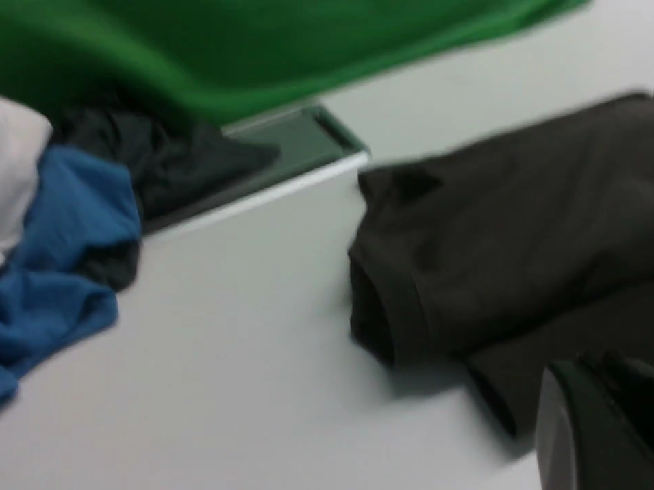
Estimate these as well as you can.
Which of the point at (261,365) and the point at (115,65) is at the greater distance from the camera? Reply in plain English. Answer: The point at (115,65) sits farther back.
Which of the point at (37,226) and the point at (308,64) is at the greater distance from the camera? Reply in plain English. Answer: The point at (308,64) sits farther back.
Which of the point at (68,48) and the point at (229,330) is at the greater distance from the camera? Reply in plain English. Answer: The point at (68,48) sits farther back.
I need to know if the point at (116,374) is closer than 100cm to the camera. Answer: yes
